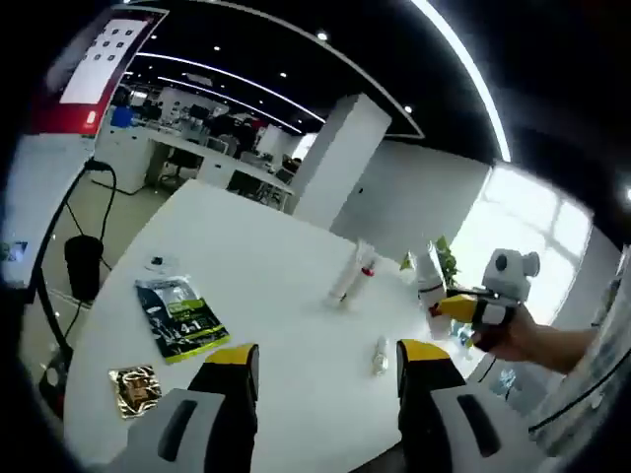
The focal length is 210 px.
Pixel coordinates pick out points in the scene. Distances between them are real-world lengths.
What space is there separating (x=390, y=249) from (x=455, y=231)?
3.360ft

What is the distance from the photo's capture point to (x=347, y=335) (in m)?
0.454

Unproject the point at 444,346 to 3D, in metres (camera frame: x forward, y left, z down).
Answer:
(0.675, -0.480, 0.390)

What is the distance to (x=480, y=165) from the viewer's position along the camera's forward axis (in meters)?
2.179

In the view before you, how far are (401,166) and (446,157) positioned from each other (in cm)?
84.3

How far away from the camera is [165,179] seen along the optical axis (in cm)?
238.6

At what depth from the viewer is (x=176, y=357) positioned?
7.40 inches

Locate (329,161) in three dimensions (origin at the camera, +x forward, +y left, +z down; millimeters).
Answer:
(2708, -66, -1229)

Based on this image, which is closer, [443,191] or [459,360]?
[459,360]

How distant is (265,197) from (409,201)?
2.349m

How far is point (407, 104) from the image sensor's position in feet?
7.736

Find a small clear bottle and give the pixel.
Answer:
(380, 355)

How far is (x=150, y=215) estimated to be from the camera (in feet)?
4.997

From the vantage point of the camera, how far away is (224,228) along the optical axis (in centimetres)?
59.7

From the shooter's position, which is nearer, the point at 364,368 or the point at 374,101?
the point at 364,368

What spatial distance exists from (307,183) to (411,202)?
5.283ft

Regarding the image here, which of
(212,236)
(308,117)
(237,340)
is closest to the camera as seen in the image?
(237,340)

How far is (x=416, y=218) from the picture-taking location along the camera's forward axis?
284.8 centimetres

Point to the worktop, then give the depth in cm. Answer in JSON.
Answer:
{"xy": [266, 266], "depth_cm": 54.2}
